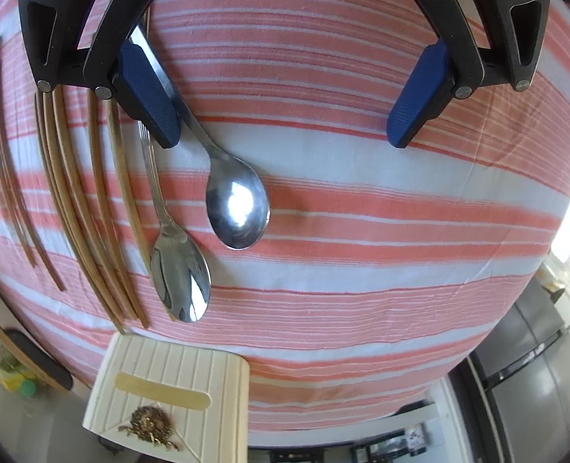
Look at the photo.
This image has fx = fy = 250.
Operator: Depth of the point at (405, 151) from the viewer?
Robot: It's roughly 11.2 centimeters from the lens.
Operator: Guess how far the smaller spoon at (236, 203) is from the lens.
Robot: Close to 11.3 centimeters.
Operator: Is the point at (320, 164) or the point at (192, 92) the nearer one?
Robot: Going with the point at (192, 92).
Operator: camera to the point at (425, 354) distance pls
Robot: I'd estimate 25.3 centimeters.
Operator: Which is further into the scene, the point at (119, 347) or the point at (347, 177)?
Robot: the point at (119, 347)
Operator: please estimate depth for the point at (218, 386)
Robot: 18.9 centimeters, roughly.
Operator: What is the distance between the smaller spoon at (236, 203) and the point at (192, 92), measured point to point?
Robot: Roughly 5.7 centimeters in a straight line.
